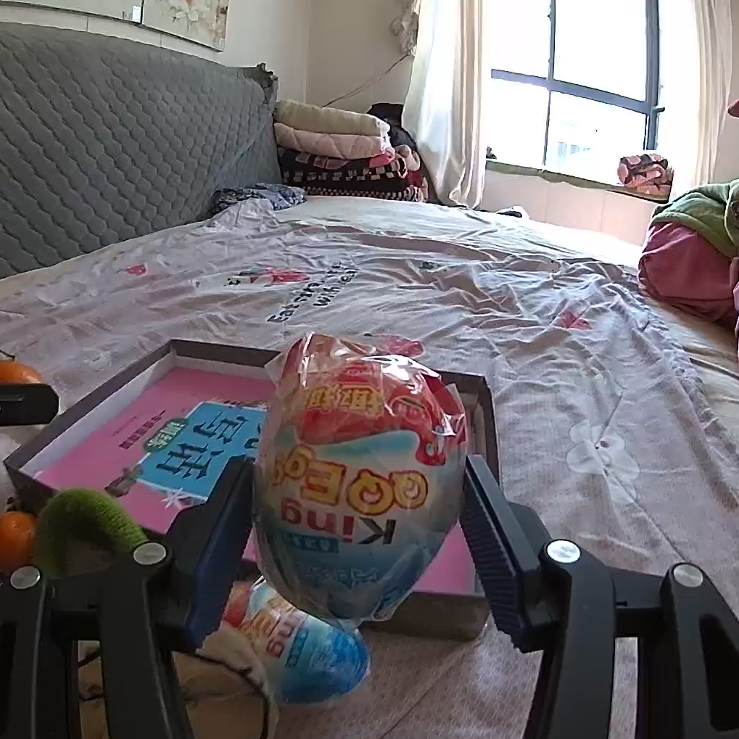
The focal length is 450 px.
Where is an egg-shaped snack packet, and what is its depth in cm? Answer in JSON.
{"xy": [363, 482], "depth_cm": 8.9}
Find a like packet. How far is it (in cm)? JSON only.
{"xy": [301, 648], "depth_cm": 13.1}
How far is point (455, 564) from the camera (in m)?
0.215
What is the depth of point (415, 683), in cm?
15.4
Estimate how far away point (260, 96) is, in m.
1.655
